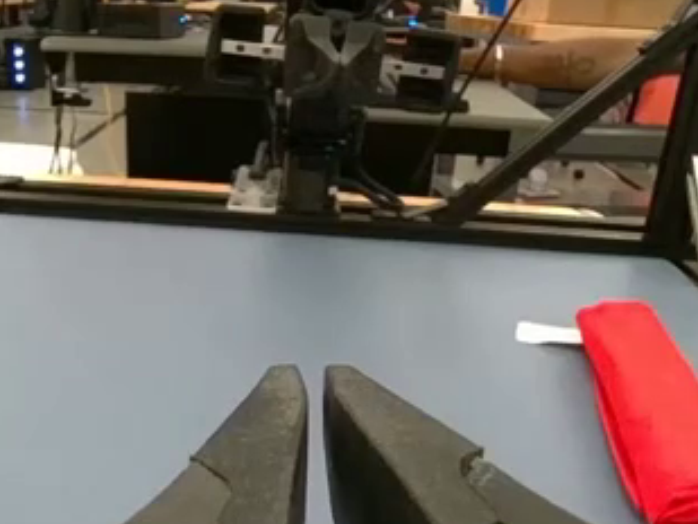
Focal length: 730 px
> Would the point at (100, 371) be more than 87 cm from the camera in this shot?
no
> distance camera the point at (114, 28)
Measure in centimeters.
114.2 cm
> Let me know the depth of the point at (351, 143). Measure in centimeters.
75.9 cm
> Of the point at (247, 355) and the point at (283, 123), which has the smaller depth?
the point at (247, 355)
> Tell me the distance between the camera and the point at (16, 371). Measure in centimeters.
45.8 cm
> Along the viewing direction, how far away is the point at (396, 308), in centimeters?
60.3 cm
